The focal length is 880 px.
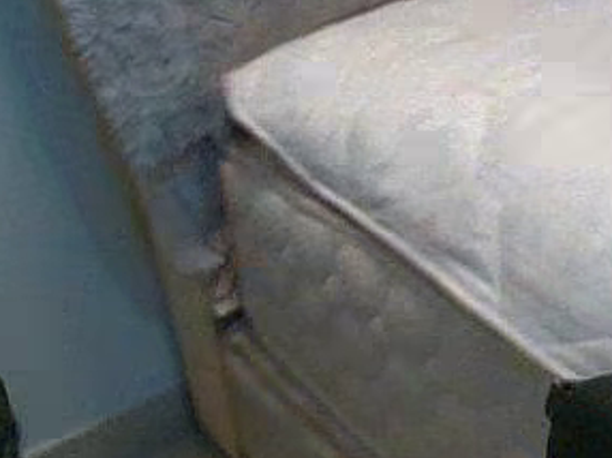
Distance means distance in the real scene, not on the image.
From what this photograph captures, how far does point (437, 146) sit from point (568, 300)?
172mm

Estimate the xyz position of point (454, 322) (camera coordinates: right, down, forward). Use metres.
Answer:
(0.102, 0.065, 0.615)

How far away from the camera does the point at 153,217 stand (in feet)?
2.943

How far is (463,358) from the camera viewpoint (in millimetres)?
619

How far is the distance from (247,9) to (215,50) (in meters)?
0.048

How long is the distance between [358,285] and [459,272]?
123mm

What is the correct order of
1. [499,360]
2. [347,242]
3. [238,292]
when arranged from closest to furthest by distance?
[499,360], [347,242], [238,292]

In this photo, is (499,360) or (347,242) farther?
(347,242)

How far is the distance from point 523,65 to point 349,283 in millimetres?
220

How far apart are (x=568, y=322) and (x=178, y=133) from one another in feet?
1.487

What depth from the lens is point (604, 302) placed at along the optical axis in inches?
20.87

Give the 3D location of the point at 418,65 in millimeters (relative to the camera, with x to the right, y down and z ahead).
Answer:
(92, -136, 771)

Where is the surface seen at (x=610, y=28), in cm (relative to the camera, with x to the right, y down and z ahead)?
(24.9, -16.3, 77.7)

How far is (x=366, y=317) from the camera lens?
0.721 m

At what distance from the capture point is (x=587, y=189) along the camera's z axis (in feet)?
1.925

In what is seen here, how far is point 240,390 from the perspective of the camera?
1.006m

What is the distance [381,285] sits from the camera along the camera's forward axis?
0.686 metres

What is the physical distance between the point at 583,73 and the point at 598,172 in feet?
0.459

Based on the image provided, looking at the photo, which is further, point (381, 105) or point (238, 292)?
point (238, 292)

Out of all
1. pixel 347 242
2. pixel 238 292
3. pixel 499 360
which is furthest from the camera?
pixel 238 292

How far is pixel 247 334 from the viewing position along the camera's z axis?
97.2cm

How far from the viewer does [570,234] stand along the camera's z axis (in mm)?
567

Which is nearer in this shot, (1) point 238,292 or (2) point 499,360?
(2) point 499,360
